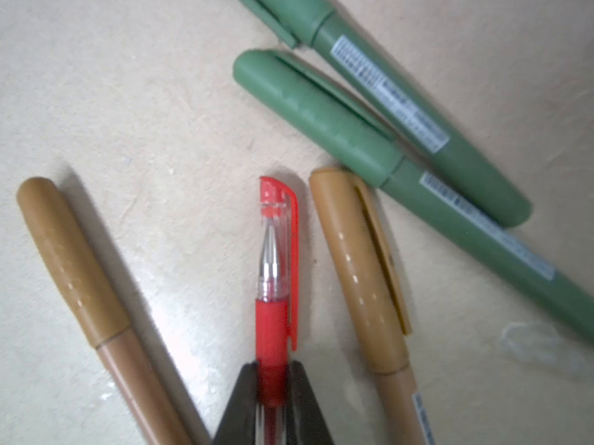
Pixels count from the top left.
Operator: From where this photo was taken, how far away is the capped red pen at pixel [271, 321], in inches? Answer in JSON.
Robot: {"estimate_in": 3.6}
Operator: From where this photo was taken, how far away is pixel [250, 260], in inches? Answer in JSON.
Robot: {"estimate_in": 4.0}
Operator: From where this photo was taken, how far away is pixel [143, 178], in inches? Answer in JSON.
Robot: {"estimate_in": 4.0}
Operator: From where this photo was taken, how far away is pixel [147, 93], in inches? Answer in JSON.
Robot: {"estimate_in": 4.1}
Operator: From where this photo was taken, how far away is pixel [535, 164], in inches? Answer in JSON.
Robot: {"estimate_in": 3.9}
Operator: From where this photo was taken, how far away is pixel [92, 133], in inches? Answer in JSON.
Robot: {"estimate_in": 4.1}
